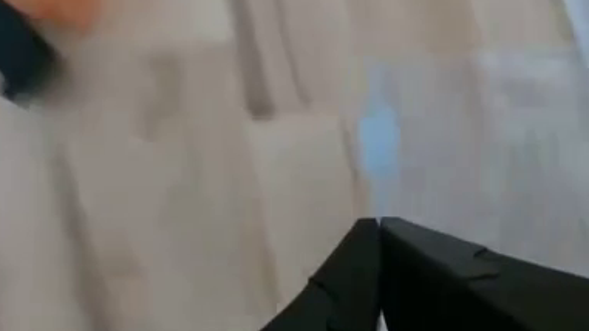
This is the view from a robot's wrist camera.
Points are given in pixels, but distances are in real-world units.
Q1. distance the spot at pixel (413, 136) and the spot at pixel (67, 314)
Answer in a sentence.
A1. Going straight from the spot at pixel (413, 136) to the spot at pixel (67, 314) covers 0.138 m.

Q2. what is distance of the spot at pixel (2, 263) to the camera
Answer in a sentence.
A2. Seen from the camera, the spot at pixel (2, 263) lies at a depth of 0.183 m.

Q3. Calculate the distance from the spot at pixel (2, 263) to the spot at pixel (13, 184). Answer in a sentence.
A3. A straight line from the spot at pixel (2, 263) to the spot at pixel (13, 184) would be 0.028 m long.

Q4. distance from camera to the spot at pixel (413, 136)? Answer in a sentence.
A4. By my estimate, the spot at pixel (413, 136) is 0.180 m from the camera.

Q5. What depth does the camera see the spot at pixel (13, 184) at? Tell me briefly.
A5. The depth of the spot at pixel (13, 184) is 0.184 m.

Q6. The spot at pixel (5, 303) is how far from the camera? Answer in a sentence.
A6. In this image, the depth of the spot at pixel (5, 303) is roughly 0.183 m.

